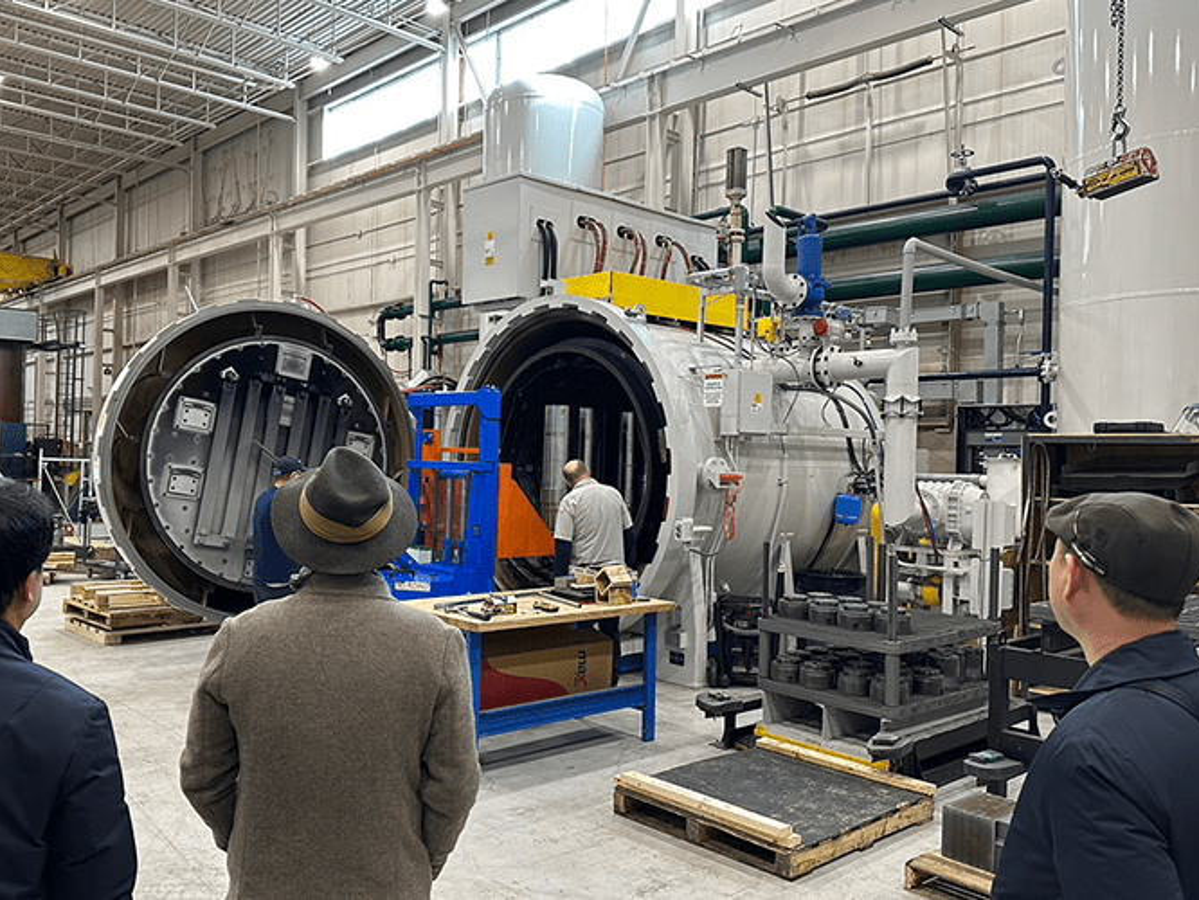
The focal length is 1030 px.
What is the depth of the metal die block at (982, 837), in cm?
325.6
